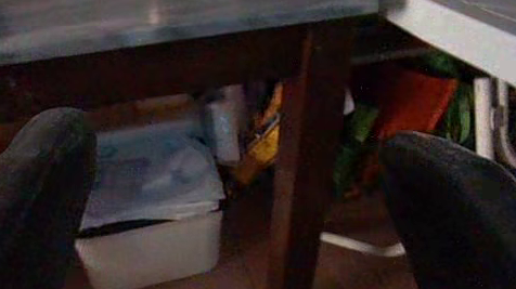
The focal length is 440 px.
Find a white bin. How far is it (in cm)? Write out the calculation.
Location: (133, 259)
Edges: (84, 269), (219, 242)
Apparent span = sqrt((219 - 84)**2 + (269 - 242)**2) = 138 px
True span ~ 28.7 cm
Depth = focal length * true span / apparent span = 440 * 28.7 / 138 = 91.5 cm
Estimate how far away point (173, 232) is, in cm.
88.5
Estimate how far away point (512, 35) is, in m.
0.377
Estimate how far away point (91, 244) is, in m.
0.859
